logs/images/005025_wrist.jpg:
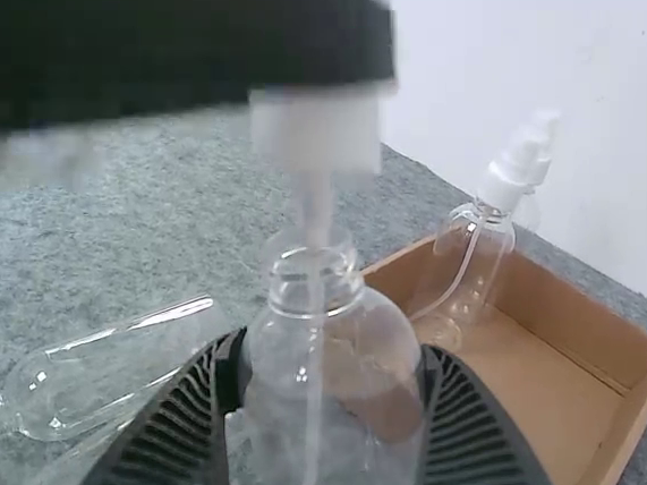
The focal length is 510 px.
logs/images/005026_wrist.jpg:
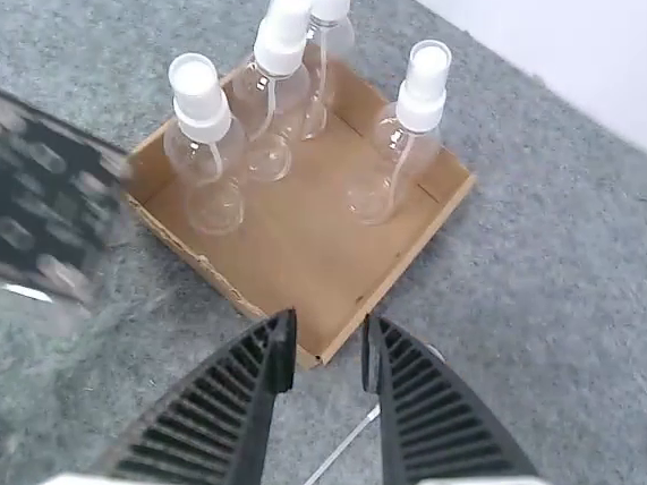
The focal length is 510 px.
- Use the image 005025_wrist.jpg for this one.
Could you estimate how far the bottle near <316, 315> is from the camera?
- The camera is 4.5 inches from the bottle near <316, 315>.
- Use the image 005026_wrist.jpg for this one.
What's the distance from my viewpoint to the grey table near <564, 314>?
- Maybe 15.5 inches.
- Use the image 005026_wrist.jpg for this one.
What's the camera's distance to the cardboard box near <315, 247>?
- Roughly 14.2 inches from the viewpoint.
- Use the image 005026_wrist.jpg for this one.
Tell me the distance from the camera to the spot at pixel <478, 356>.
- Around 14.3 inches.
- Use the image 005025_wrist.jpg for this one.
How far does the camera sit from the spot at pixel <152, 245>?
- Roughly 14.1 inches.
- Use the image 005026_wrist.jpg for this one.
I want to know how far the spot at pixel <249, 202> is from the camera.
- 14.5 inches, roughly.
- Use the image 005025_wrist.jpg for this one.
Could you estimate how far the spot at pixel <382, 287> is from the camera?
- I'd estimate 12.2 inches.
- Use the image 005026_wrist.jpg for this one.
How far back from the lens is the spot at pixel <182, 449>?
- 3.6 inches from the camera.
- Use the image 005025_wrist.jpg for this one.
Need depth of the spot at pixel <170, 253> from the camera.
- Its depth is about 14.0 inches.
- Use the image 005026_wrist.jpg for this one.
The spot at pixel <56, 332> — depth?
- Maybe 12.0 inches.
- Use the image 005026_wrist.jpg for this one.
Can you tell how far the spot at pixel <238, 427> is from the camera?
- It's about 3.9 inches away.
